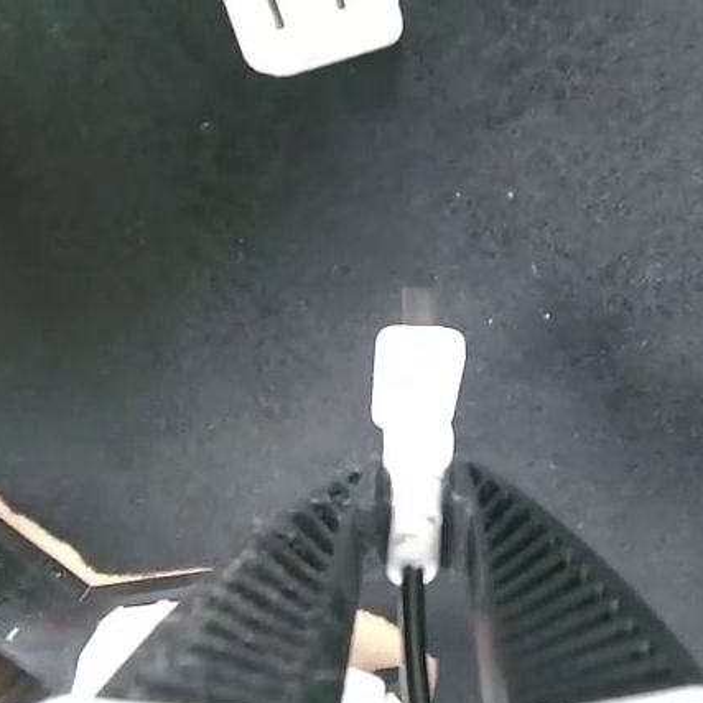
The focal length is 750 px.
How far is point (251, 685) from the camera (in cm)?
8.2
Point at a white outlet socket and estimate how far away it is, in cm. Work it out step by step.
Pixel: (313, 33)
Edge pixels: (236, 38), (399, 38)
Apparent size = 399 - 236 = 163 px
True size: about 3.3 cm
Distance = focal length * true size / apparent size = 750 * 3.3 / 163 = 15.2 cm
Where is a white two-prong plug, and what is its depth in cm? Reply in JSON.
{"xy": [419, 404], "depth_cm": 12.7}
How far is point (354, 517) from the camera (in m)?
0.115
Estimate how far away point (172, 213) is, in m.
0.169
